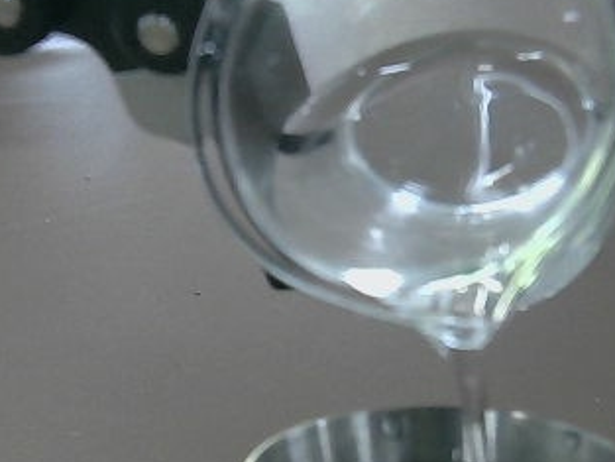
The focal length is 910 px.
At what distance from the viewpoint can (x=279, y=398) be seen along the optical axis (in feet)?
1.236

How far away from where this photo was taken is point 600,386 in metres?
0.355

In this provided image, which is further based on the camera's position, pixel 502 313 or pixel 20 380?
pixel 20 380

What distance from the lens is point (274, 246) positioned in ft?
0.374

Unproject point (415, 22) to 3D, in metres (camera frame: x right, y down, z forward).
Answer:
(0.013, -0.024, 0.107)

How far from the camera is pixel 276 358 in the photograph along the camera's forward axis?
0.400 meters

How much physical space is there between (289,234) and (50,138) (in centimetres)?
57.3

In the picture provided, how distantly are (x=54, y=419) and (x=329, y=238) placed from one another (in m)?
0.302

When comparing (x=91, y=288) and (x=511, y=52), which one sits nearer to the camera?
(x=511, y=52)

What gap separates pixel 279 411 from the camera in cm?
36.9

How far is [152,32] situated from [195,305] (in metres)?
0.349

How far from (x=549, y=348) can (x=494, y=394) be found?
1.48 inches

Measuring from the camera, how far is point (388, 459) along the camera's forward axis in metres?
0.131

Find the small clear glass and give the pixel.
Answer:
(417, 111)

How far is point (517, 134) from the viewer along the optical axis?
0.112 meters

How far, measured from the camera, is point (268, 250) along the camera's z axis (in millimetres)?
114

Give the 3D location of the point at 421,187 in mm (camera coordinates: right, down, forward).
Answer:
(14, -5, 115)

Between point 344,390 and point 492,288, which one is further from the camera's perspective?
point 344,390
